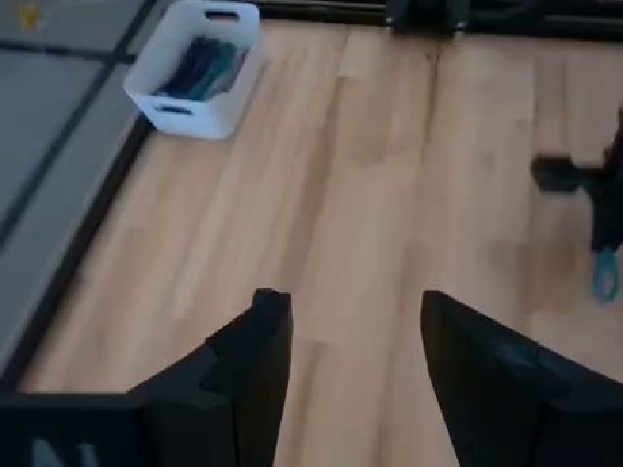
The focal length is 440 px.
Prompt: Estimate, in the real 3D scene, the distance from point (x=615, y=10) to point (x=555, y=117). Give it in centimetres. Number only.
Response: 22.7

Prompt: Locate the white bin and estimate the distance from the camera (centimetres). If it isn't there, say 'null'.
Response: (x=192, y=69), 66.4cm

